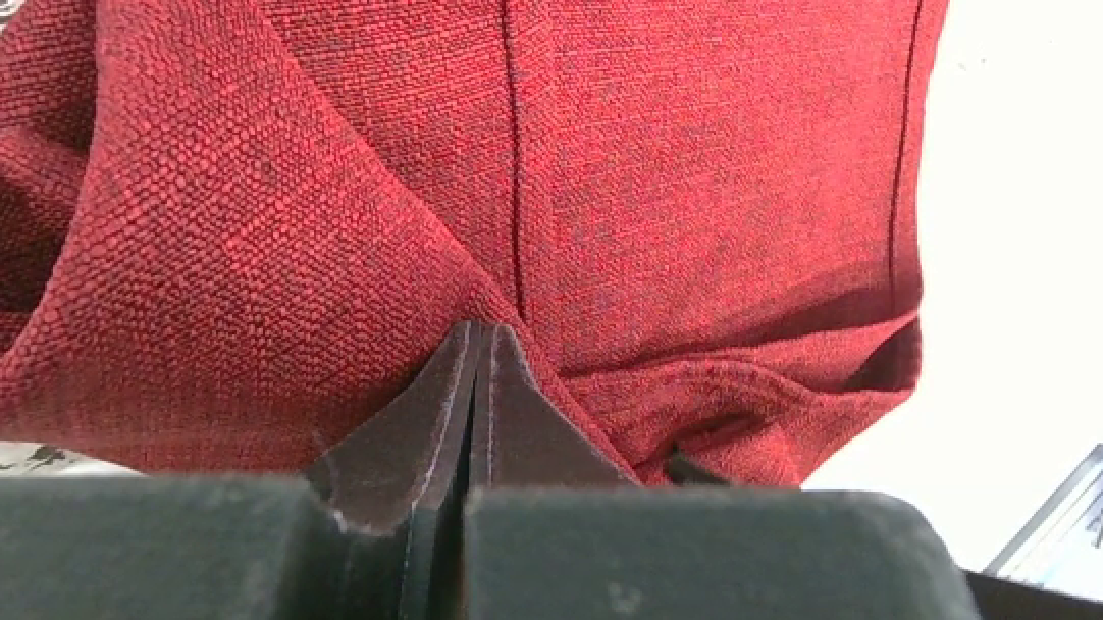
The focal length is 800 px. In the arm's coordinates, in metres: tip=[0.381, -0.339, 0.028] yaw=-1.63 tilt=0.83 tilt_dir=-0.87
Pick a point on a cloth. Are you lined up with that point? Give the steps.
Cloth: pixel (543, 39)
Going straight down, the gripper lands at: (456, 328)
Offset right in the picture ≈ 0.020 m
Offset up in the picture ≈ 0.053 m
Picture right, in the arm's axes = (cos(yaw), sin(yaw)) = (cos(-1.63), sin(-1.63)) = (-0.059, -0.998)
Picture up, in the arm's axes = (-sin(yaw), cos(yaw)) = (0.998, -0.059)
Move = offset right × picture right + offset up × picture up = 0.020 × (-0.059, -0.998) + 0.053 × (0.998, -0.059) = (0.052, -0.023) m
New position = tip + move = (0.381, -0.339) + (0.052, -0.023) = (0.433, -0.362) m
Length of the move = √(0.052² + (-0.023)²) = 0.057 m
Lined up (within 0.02 m)? 0.057 ≥ 0.02, so no
